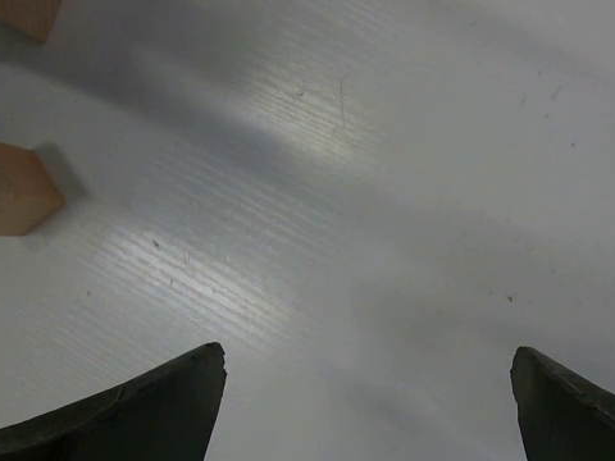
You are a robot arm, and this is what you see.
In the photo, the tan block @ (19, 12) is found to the left of the gripper.
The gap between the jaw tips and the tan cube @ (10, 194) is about 17.1 cm.
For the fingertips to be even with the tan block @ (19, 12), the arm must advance 14.3 cm.
